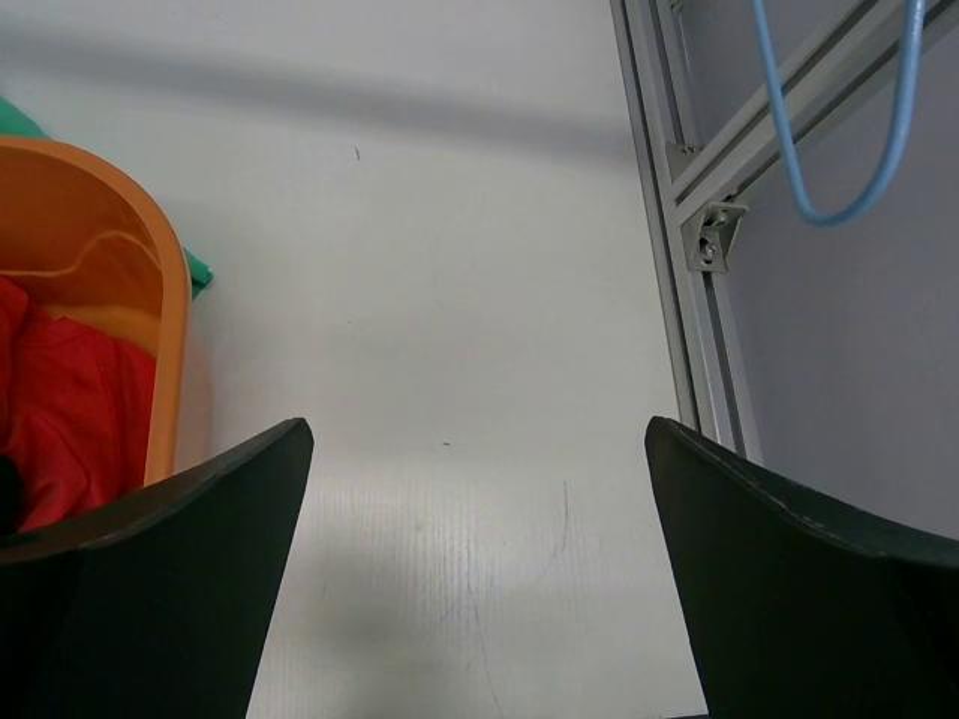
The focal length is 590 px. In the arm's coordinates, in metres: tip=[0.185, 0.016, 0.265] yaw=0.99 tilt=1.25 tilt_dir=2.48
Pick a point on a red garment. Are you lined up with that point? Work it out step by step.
Red garment: pixel (75, 382)
Going straight down, the gripper lands at: (391, 528)
Offset right in the image ≈ -0.172 m
Offset up in the image ≈ 0.064 m
Image right, in the arm's axes = (cos(yaw), sin(yaw)) = (cos(0.99), sin(0.99)) = (0.549, 0.836)
Image up, in the arm's axes = (-sin(yaw), cos(yaw)) = (-0.836, 0.549)
Move = offset right × image right + offset up × image up = -0.172 × (0.549, 0.836) + 0.064 × (-0.836, 0.549) = (-0.148, -0.109) m
Target = tip + move = (0.185, 0.016) + (-0.148, -0.109) = (0.037, -0.093) m
Distance to move = √((-0.148)² + (-0.109)²) = 0.184 m
Lined up (within 0.02 m)? 0.184 ≥ 0.02, so no
